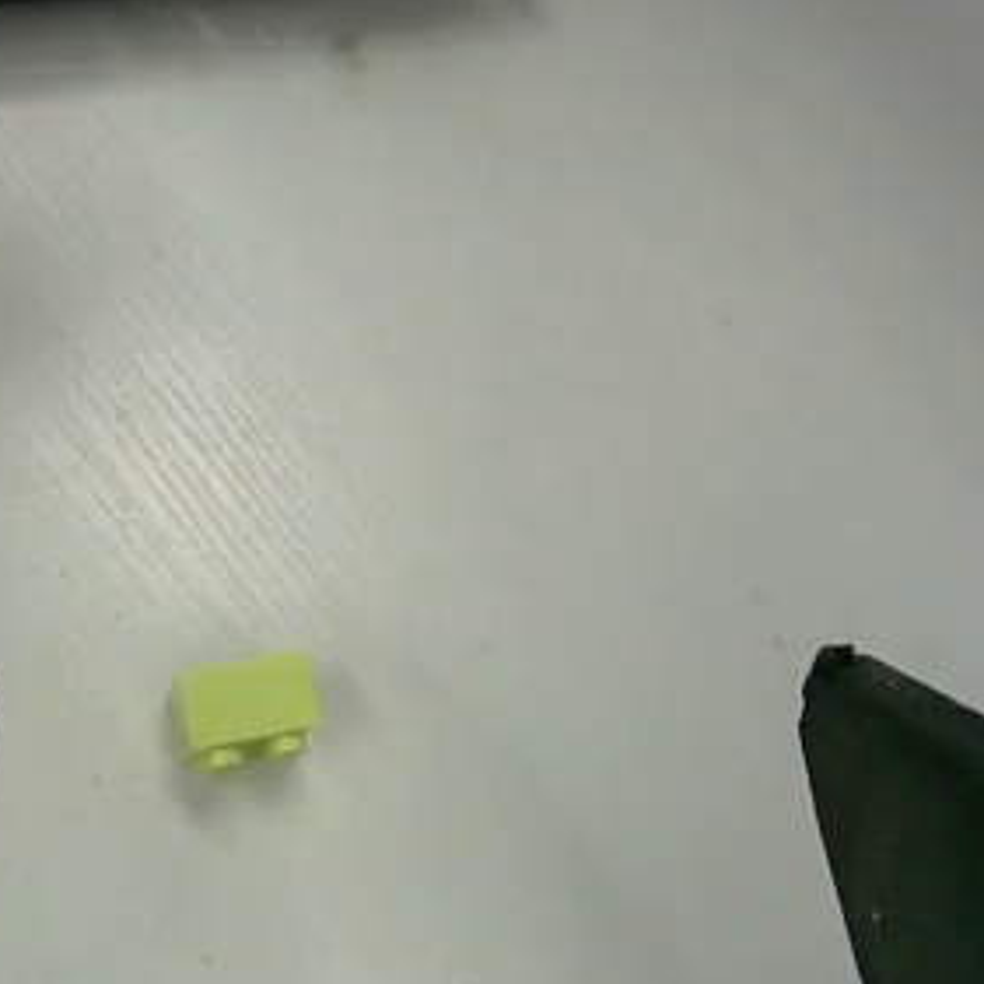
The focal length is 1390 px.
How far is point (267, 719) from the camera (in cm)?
32.5
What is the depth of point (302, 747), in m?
0.330
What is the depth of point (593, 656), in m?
0.379
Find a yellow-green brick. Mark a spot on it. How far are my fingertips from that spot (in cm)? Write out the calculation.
Where the fingertips would meet: pixel (383, 681), depth ≈ 14.9 cm
Yellow-green brick: pixel (250, 705), depth ≈ 32.5 cm
Ahead = object depth − fingertip depth = 32.5 − 14.9 = 17.6 cm
Right of the fingertips ≈ -3.1 cm
Down from the fingertips ≈ 3.0 cm
Straight-line distance = √(ahead² + right² + down²) = √(17.6² + (-3.1)² + 3.0²) = 18.1 cm
